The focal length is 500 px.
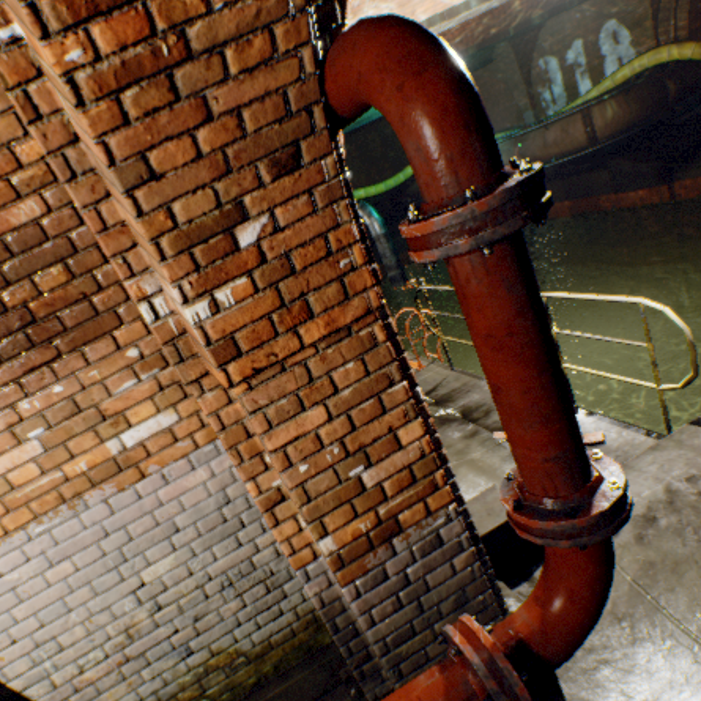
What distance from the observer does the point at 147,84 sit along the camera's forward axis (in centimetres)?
136

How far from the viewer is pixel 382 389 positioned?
2140 millimetres

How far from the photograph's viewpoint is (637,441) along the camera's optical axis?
4563mm

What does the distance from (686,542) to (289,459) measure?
9.17ft

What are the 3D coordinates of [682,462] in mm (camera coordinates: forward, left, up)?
(3765, -2310, -809)

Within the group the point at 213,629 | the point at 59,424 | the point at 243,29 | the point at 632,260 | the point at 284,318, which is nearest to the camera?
the point at 243,29

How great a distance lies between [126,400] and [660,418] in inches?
554

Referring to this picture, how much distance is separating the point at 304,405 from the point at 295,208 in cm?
75

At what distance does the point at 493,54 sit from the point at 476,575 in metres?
20.4

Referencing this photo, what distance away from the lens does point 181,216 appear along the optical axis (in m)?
1.61

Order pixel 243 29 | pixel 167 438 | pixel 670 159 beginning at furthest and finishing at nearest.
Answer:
pixel 670 159
pixel 167 438
pixel 243 29

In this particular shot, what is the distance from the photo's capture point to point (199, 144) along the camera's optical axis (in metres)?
1.52

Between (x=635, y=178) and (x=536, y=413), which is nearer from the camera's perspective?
(x=536, y=413)

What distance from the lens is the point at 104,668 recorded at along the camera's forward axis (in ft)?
8.39

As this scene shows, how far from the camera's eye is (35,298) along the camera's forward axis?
82.2 inches

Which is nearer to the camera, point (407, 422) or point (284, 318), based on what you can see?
point (284, 318)

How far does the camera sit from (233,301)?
180cm

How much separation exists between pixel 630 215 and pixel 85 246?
53.1ft

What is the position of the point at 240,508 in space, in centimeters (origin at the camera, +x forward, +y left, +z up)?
(270, 62, -89)

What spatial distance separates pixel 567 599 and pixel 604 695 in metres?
1.54

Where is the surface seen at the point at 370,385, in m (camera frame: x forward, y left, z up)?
(2.12, -0.07, -0.15)

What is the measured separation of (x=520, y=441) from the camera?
164 cm

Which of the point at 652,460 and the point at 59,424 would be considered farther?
the point at 652,460
